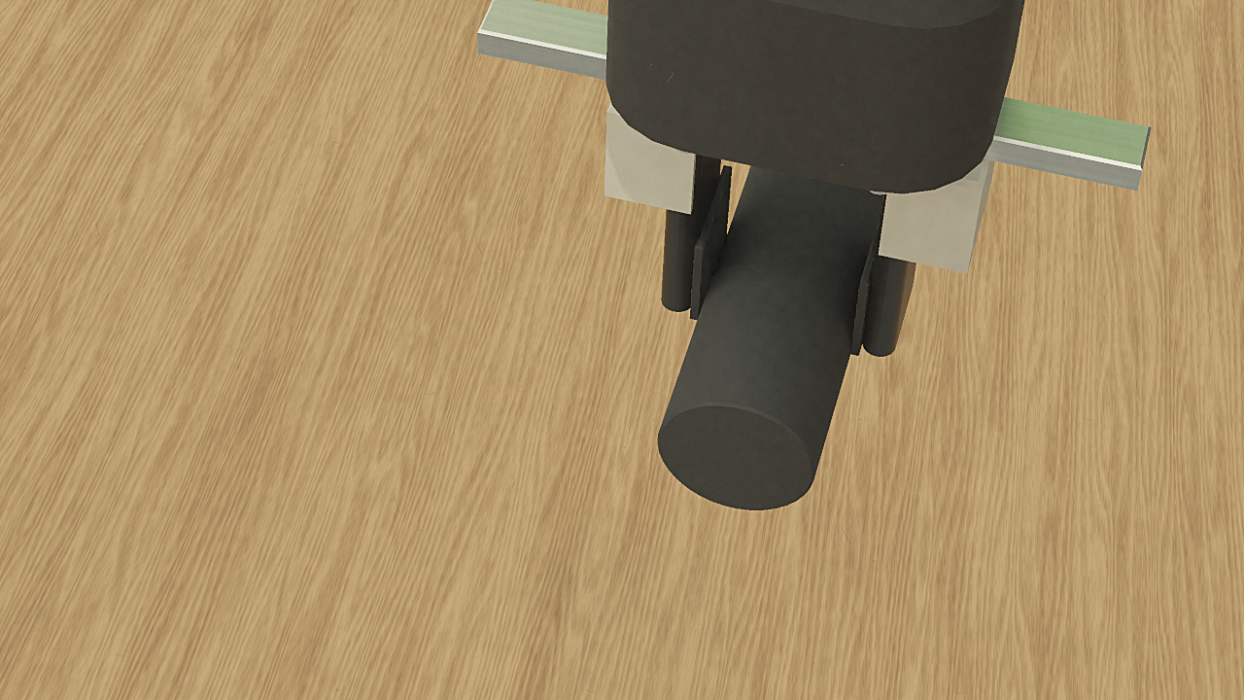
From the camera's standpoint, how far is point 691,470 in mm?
505

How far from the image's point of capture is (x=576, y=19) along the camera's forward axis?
49.2 centimetres

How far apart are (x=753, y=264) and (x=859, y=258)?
0.023 meters

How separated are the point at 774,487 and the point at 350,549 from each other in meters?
1.656

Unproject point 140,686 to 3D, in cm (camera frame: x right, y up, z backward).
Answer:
(-35.6, -24.9, -202.0)

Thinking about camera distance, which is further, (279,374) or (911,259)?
(279,374)

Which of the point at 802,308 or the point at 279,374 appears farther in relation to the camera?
the point at 279,374

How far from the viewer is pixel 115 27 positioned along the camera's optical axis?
2.802 metres

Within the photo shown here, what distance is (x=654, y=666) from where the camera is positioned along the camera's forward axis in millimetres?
2018

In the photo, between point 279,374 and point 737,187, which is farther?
point 737,187

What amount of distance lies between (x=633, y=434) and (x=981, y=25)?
5.932 ft

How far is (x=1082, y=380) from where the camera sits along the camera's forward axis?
89.52 inches

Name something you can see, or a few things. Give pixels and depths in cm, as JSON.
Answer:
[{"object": "cylinder", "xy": [771, 342], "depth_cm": 49.9}]

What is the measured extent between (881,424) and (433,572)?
1.296 feet

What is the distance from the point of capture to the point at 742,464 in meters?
0.500

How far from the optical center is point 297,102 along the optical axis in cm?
267.2

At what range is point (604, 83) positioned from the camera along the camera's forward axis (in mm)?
2680

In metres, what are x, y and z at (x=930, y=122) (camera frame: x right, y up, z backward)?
(0.051, 0.037, -0.448)
